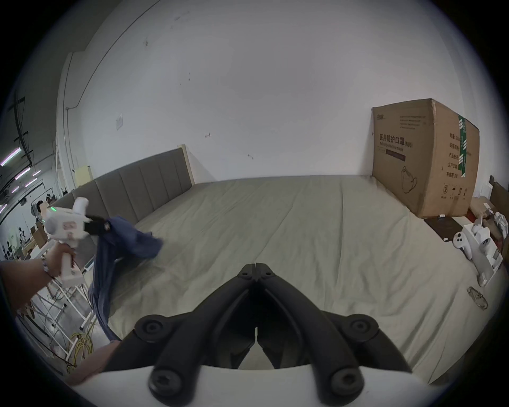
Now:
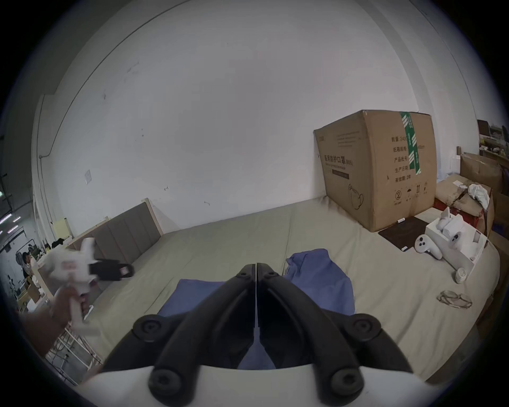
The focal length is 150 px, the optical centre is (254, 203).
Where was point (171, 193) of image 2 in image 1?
[213, 142]
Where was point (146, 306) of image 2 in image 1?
[172, 253]
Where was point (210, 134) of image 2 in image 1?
[267, 87]
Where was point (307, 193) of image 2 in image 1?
[355, 168]
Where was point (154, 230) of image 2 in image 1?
[186, 178]
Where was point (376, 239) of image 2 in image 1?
[422, 224]
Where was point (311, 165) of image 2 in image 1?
[364, 141]
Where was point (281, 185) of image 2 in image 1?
[331, 153]
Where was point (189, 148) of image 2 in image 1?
[241, 97]
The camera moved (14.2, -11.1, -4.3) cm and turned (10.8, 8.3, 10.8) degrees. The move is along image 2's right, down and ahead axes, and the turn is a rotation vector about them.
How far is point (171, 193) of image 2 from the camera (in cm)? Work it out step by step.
Same point in image 1: (213, 142)
Lens distortion: too large to triangulate
Depth ≈ 116.4 cm
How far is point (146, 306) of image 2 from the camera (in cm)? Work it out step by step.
Same point in image 1: (172, 253)
Lens distortion: too large to triangulate
Depth ≈ 41.5 cm
